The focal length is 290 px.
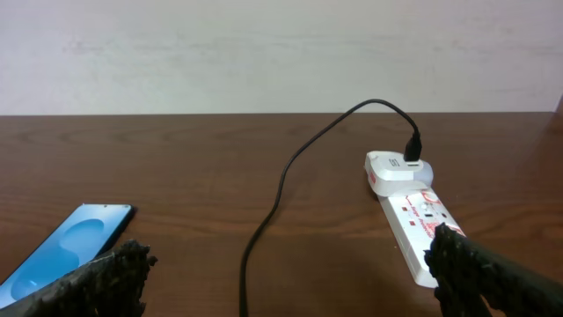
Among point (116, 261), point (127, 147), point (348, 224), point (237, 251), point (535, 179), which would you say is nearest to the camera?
point (116, 261)

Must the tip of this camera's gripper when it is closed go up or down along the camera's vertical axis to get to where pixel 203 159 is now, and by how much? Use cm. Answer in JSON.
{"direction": "up", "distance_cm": 3.1}

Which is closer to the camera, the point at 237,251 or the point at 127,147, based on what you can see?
the point at 237,251

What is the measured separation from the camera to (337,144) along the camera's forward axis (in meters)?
0.494

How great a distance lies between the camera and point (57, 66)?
573mm

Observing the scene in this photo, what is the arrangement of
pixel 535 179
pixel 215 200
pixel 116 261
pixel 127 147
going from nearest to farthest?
pixel 116 261 → pixel 215 200 → pixel 535 179 → pixel 127 147

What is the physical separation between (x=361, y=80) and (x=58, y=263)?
54.5cm

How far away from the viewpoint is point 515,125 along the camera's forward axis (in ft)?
1.788

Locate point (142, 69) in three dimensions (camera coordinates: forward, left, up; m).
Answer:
(0.570, 0.275, 0.177)

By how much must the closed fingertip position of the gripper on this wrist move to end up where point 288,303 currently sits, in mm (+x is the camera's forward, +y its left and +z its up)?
(157, -9, -94)

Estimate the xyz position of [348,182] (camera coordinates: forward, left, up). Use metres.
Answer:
(0.401, -0.098, -0.036)

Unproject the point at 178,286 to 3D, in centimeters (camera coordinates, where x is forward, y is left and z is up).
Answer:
(26.7, 9.5, -12.2)

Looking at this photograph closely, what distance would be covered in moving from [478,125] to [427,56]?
16.6cm

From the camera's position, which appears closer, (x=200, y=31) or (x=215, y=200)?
(x=215, y=200)

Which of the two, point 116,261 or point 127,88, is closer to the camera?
point 116,261

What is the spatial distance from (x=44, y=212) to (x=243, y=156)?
0.273m

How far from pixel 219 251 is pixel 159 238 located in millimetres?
73

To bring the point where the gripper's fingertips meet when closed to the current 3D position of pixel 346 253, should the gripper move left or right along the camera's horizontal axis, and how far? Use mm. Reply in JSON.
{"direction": "right", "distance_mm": 70}

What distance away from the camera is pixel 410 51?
537mm

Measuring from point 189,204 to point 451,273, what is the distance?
0.330m

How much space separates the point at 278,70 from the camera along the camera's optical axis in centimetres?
56.3

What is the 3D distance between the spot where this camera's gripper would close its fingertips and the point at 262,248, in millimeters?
219

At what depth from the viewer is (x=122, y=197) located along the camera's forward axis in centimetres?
38.1

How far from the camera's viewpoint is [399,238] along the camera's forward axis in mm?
303

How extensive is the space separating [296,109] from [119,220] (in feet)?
1.296

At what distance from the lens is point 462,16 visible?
505mm

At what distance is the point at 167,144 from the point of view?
1.657 feet
